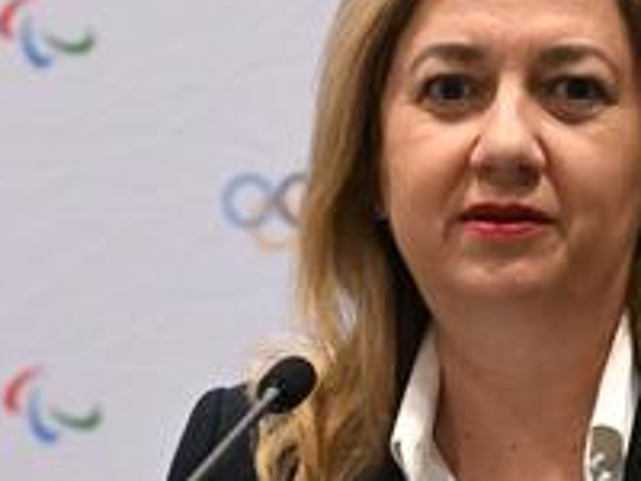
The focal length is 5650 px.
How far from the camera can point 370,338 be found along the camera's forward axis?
5.92 m

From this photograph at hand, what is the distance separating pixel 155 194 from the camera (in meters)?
9.09

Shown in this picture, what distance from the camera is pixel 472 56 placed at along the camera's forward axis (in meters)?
5.74

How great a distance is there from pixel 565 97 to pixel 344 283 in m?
0.42

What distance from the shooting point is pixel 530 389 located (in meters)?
5.75

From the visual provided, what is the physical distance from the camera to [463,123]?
5.73m

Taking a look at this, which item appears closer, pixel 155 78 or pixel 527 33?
pixel 527 33

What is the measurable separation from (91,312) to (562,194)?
3492mm

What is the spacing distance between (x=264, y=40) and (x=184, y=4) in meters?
0.14

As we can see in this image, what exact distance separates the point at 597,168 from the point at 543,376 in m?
0.23

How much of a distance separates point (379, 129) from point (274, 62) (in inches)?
123

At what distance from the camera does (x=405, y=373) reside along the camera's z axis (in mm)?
5922

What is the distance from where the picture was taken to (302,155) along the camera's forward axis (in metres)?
9.08

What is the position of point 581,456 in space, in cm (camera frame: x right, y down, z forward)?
(26, 22, 568)

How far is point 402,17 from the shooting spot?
5851mm

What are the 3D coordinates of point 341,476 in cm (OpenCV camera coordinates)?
(2, 24, 568)

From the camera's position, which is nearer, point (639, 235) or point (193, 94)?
point (639, 235)

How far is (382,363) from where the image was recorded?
5868 mm

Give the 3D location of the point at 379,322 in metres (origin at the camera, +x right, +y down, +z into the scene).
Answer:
(0.06, 0.09, 5.96)

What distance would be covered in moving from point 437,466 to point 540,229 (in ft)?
0.94
